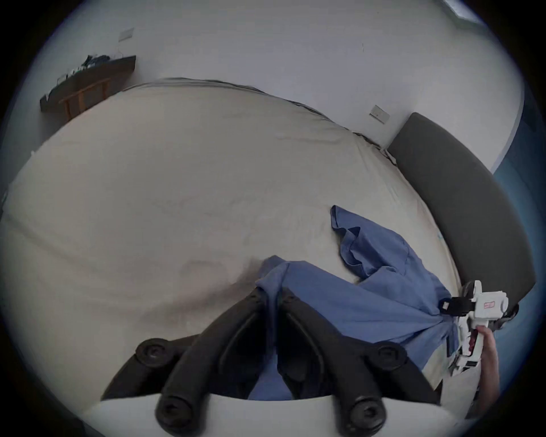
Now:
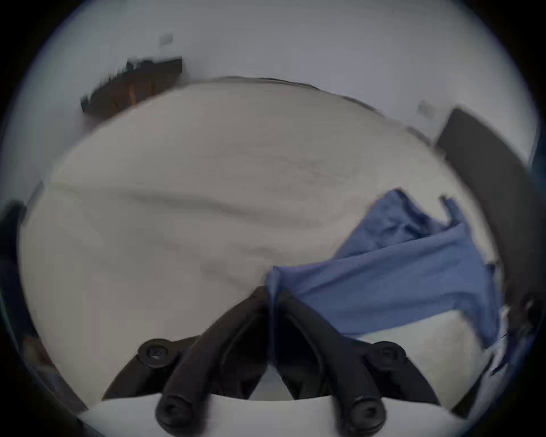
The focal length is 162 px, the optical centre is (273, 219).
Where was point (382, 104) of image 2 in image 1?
[330, 107]
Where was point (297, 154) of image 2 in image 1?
[162, 191]
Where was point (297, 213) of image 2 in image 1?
[133, 264]
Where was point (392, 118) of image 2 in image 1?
[340, 122]
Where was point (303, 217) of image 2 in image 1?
[136, 269]
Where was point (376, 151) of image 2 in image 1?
[280, 167]
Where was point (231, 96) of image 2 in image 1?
[155, 108]
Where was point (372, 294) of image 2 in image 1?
hidden
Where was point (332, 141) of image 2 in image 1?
[218, 163]
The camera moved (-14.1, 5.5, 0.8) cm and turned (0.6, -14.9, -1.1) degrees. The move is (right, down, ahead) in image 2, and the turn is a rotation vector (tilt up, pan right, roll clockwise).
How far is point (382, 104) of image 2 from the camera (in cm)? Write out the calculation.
In image 1: (330, 107)
Lens distortion: too large to triangulate
Depth by eye ≈ 82.6 cm
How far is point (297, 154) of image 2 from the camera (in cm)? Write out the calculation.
In image 1: (162, 191)
Lens distortion: too large to triangulate
Depth by eye ≈ 22.8 cm
